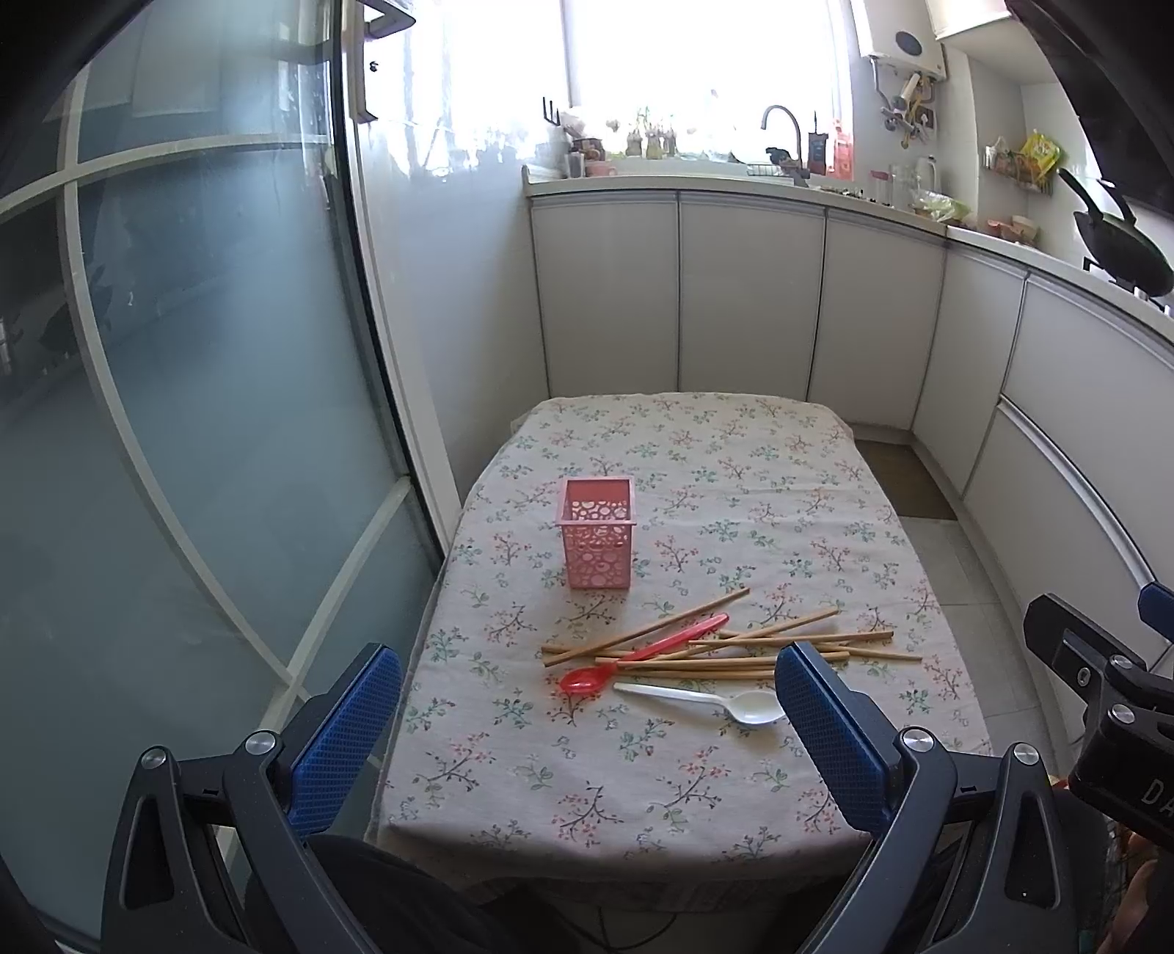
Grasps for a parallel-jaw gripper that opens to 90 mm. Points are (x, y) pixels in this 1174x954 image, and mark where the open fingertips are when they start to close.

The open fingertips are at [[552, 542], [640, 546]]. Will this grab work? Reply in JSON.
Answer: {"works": true}

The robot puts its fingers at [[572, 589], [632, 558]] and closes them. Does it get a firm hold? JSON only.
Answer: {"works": false, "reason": "misses"}

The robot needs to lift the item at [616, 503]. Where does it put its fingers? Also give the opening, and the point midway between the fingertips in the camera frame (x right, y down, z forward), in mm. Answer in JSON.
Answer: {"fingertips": [[554, 533], [639, 521]], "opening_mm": 90, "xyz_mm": [7, 12, 472]}

